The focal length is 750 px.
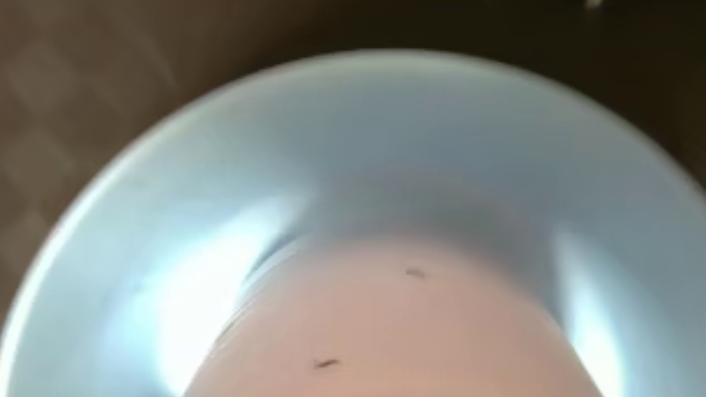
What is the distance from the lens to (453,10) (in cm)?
16.0

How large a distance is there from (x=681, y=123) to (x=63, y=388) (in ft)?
0.43

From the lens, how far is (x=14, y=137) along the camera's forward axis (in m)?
0.16

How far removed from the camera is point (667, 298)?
4.32 inches

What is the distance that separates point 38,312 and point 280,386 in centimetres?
5.4

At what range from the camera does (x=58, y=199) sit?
160mm

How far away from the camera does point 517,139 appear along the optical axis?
108 millimetres

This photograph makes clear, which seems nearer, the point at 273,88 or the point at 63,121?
the point at 273,88

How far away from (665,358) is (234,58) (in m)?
0.10

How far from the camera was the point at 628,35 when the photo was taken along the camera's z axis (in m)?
0.16

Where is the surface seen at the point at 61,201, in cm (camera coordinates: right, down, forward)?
(-6.1, 0.1, 16.0)

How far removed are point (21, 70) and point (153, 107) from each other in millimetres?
28

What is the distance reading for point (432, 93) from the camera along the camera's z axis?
0.352ft

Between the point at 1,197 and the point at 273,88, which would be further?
the point at 1,197

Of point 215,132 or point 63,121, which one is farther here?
point 63,121

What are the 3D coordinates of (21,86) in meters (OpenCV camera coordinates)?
(-0.069, -0.023, 0.161)

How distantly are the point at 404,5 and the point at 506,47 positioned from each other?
2.3 centimetres

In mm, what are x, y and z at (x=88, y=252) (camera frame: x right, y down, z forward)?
(-38, 8, 109)

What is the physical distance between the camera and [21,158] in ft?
0.53

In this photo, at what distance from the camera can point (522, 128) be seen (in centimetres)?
10.7
